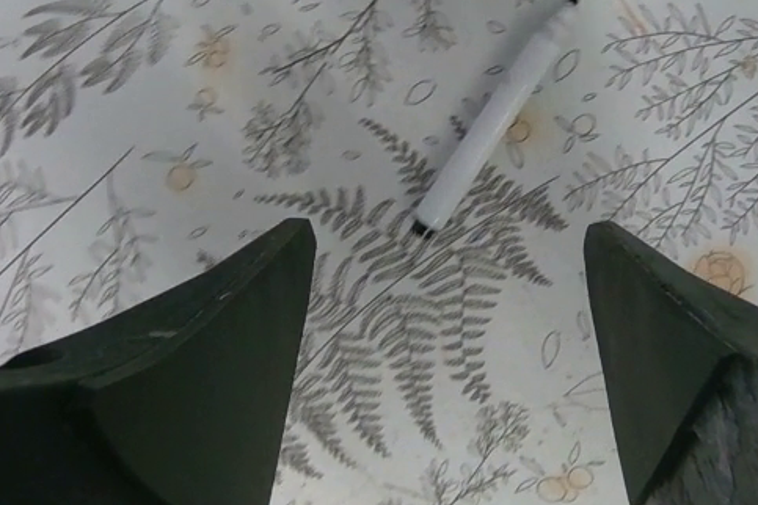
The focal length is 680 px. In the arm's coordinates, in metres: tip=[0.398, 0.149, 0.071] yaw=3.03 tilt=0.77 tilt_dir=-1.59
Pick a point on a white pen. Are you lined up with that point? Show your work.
White pen: pixel (443, 198)
Going straight down, the gripper lands at: (467, 194)
Error right in the picture ≈ -0.008 m
Error up in the picture ≈ -0.001 m
Picture right, in the arm's axes = (cos(yaw), sin(yaw)) = (cos(3.03), sin(3.03)) = (-0.994, 0.111)
Picture up, in the arm's axes = (-sin(yaw), cos(yaw)) = (-0.111, -0.994)
Move = error right * picture right + error up * picture up = -0.008 * (-0.994, 0.111) + (-0.001) * (-0.111, -0.994) = (0.008, 0.000) m
Target = tip + move = (0.398, 0.149) + (0.008, 0.000) = (0.406, 0.149) m
Distance to move = sqrt(0.008^2 + 0.000^2) = 0.008 m
Lined up (within 0.02 m)? 0.008 < 0.02, so yes
